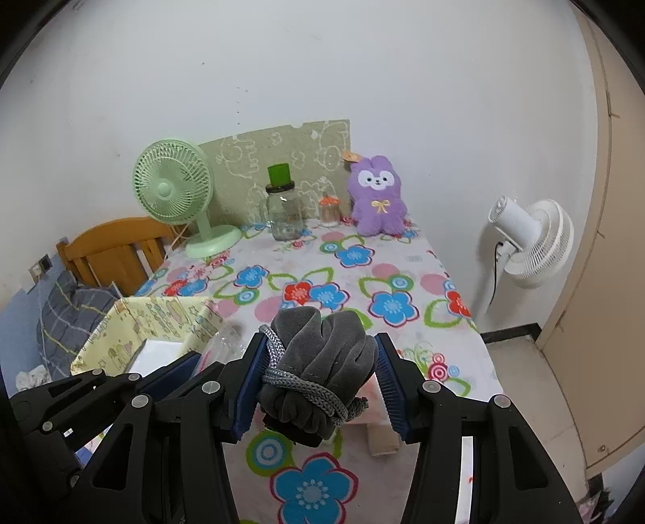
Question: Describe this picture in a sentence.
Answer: A robot gripper holds a bundle of grey cloth tied with cord over a table with a floral cover, in a white-walled room.

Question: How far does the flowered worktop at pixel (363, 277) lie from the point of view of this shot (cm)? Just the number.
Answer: 45.3

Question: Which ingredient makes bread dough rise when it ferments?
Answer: Yeast

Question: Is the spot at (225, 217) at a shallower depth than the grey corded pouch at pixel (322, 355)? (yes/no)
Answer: no

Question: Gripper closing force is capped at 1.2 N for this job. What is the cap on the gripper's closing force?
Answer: The closing force is capped at 1.2 N.

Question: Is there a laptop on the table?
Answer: No, there isn't.

